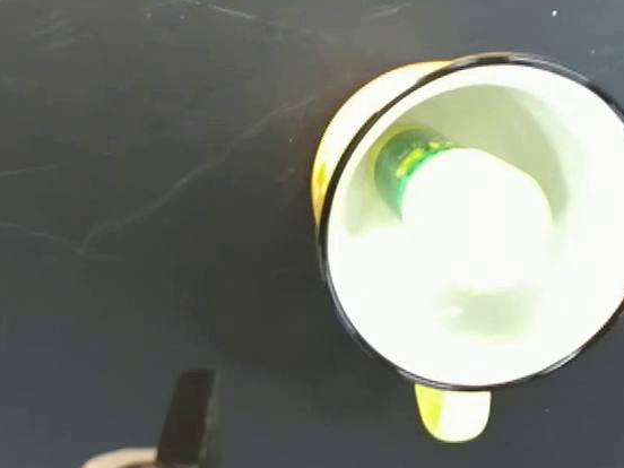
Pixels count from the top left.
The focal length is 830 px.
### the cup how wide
9.4 cm

